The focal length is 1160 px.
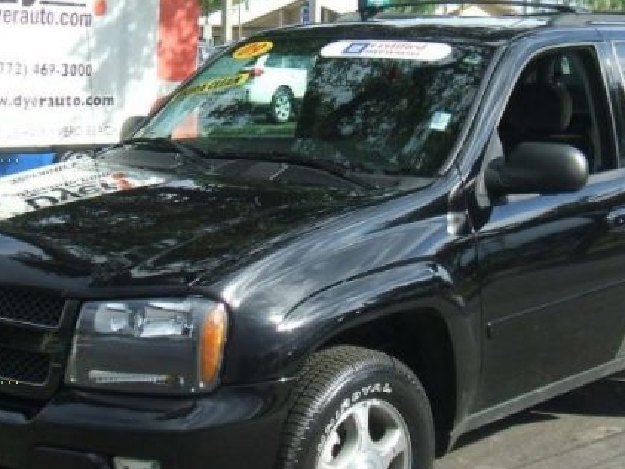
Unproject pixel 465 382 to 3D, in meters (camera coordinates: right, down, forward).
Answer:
(0.55, 0.53, 4.15)

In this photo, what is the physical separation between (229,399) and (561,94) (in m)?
2.34

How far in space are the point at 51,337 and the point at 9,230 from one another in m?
0.55

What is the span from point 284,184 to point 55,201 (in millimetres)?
817

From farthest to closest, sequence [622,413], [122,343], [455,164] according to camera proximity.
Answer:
1. [622,413]
2. [455,164]
3. [122,343]

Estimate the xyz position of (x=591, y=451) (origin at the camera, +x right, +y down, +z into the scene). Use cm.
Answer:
(128, 100, 528)

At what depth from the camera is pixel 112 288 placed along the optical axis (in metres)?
3.34

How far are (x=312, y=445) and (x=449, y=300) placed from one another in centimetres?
80

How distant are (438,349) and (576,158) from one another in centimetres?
85

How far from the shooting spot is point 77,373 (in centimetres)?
333

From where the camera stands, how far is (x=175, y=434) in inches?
126

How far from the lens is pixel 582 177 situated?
13.8ft

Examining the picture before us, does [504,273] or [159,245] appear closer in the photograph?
[159,245]

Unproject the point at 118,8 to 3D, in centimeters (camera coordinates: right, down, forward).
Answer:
(-120, -139, 724)

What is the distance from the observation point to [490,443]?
5339mm

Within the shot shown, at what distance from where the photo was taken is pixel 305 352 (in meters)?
3.46

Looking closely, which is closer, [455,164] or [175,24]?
[455,164]

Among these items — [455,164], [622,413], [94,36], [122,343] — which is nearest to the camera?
[122,343]

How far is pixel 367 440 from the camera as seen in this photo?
375 centimetres

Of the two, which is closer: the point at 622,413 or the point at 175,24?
the point at 622,413

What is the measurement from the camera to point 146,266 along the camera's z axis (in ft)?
11.2

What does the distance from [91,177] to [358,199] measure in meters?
1.17

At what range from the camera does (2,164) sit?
36.1ft
